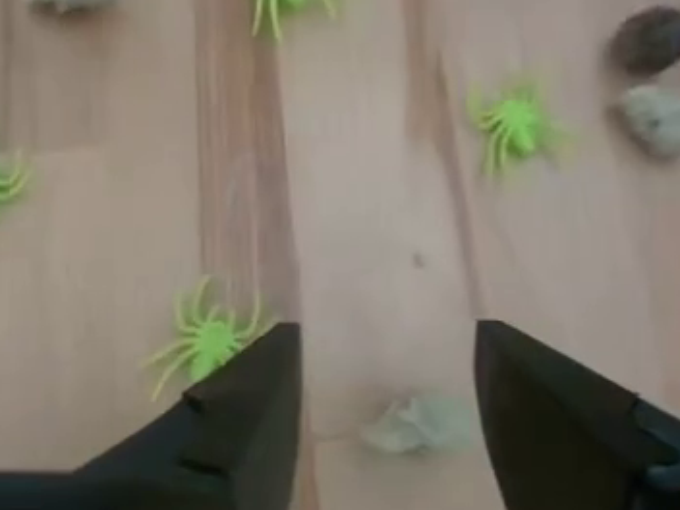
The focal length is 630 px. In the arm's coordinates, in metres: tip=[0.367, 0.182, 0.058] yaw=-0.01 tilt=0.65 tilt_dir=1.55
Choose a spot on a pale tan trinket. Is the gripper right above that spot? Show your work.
Pale tan trinket: at (420, 424)
Going straight down, the gripper lands at: (362, 370)
Gap right in the picture: about 0.014 m
Gap up in the picture: about -0.013 m
Picture right, in the arm's axes = (cos(yaw), sin(yaw)) = (cos(-0.01), sin(-0.01)) = (1.000, -0.010)
Picture up, in the arm's axes = (-sin(yaw), cos(yaw)) = (0.010, 1.000)
Move = gap right * picture right + gap up * picture up = 0.014 * (1.000, -0.010) + (-0.013) * (0.010, 1.000) = (0.014, -0.013) m
Goal = tip + move = (0.367, 0.182) + (0.014, -0.013) = (0.381, 0.169) m
Distance to move = sqrt(0.014^2 + (-0.013)^2) = 0.019 m
Lined up (within 0.02 m)? 0.019 < 0.02, so yes
